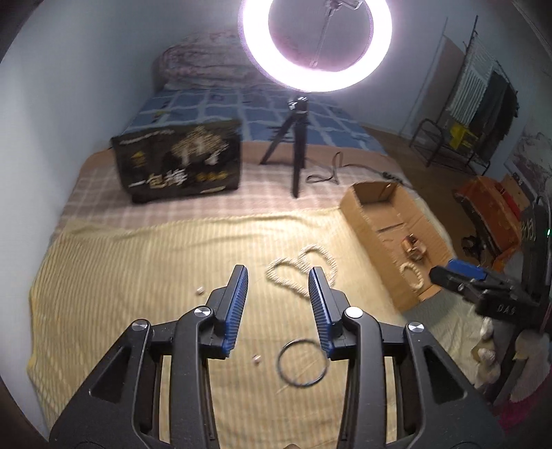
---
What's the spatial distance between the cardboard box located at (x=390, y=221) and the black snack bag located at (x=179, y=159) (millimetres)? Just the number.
460
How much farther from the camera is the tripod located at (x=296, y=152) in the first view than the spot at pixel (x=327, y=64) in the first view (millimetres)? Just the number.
124
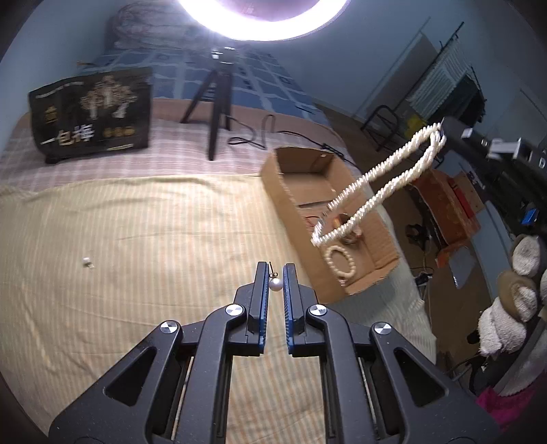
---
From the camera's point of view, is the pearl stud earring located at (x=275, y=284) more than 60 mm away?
yes
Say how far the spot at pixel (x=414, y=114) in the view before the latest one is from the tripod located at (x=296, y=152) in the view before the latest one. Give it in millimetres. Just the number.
2179
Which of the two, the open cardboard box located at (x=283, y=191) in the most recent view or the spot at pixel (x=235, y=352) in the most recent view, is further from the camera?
open cardboard box located at (x=283, y=191) in the most recent view
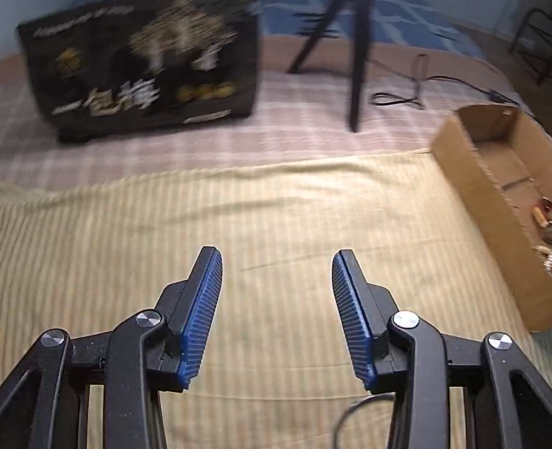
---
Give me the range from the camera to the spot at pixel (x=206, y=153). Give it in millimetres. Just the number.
322
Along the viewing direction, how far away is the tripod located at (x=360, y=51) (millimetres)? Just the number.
319
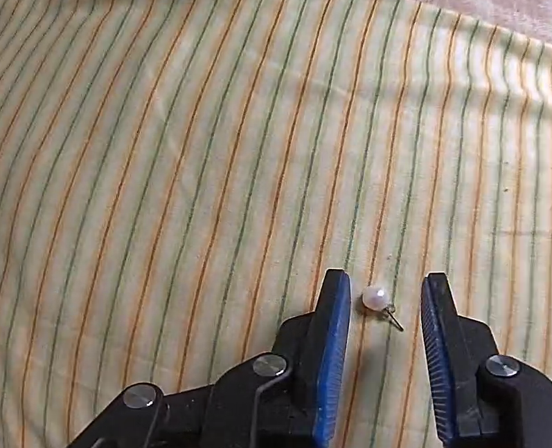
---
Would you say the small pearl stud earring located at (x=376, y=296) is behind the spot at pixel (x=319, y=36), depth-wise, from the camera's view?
no
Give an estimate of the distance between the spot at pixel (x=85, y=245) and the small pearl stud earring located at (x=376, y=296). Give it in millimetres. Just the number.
101
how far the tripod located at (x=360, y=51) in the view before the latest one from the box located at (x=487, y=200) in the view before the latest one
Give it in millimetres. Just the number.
212
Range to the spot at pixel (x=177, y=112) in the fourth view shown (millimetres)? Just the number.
151
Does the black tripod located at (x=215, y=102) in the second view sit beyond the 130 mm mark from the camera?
yes
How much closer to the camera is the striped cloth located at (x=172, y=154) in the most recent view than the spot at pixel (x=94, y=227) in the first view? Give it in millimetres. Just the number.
148
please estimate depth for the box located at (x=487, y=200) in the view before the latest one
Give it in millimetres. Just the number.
281
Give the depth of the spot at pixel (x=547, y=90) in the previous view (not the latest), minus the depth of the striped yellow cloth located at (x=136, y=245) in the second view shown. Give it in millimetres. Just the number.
1067
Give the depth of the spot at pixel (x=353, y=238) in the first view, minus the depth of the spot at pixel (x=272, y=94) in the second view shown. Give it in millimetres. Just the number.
-300
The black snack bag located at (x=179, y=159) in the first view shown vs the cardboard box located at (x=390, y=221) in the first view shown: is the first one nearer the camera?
yes
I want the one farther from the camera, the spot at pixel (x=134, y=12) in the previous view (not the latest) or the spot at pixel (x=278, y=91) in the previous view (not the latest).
spot at pixel (x=278, y=91) in the previous view (not the latest)
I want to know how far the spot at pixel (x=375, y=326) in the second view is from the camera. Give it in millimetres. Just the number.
66
